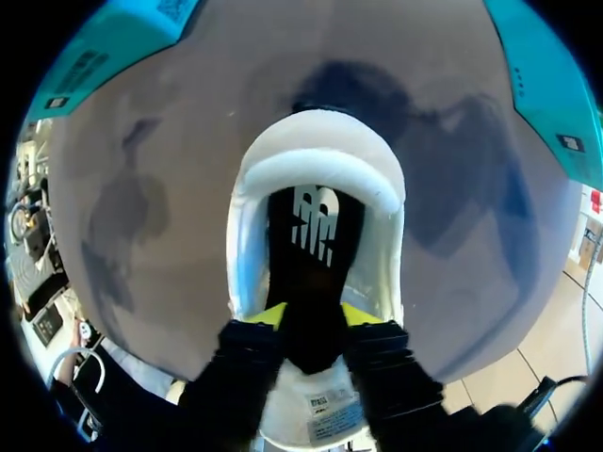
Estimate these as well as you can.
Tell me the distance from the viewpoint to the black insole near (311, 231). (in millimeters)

126 mm.

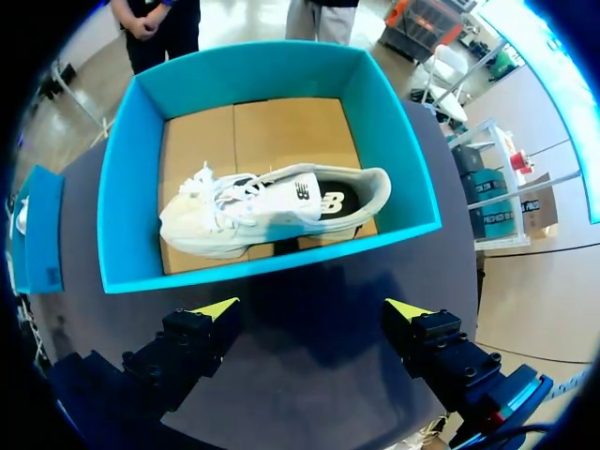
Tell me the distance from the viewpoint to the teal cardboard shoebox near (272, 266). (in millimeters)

147 mm.

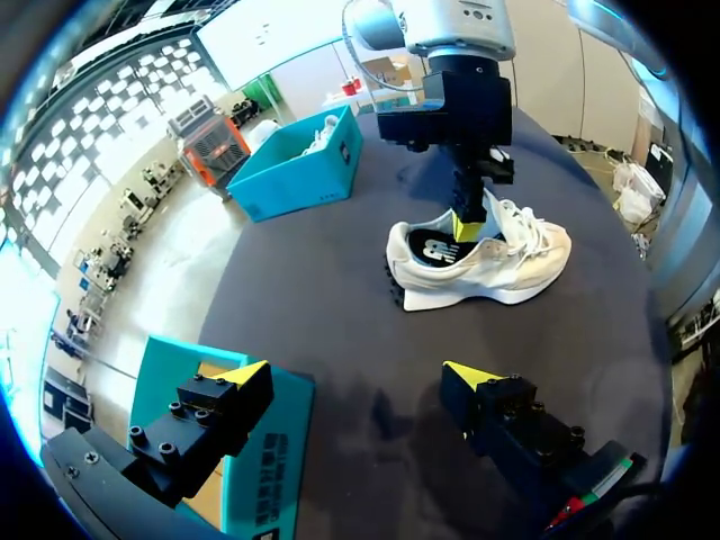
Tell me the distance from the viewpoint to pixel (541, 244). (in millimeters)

239 mm.

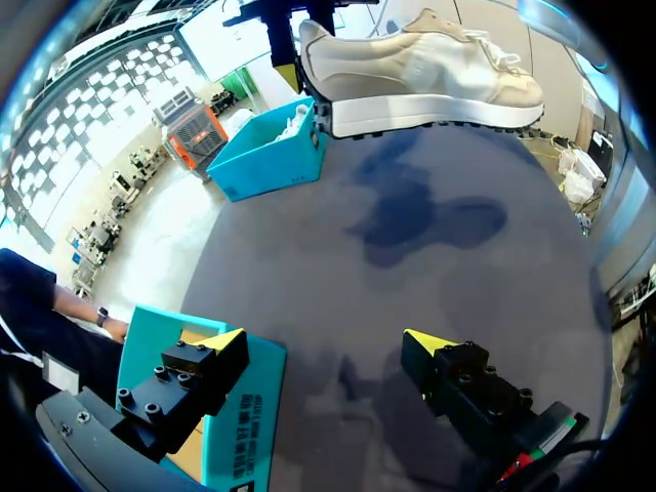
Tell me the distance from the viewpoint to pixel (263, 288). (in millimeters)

405 mm.

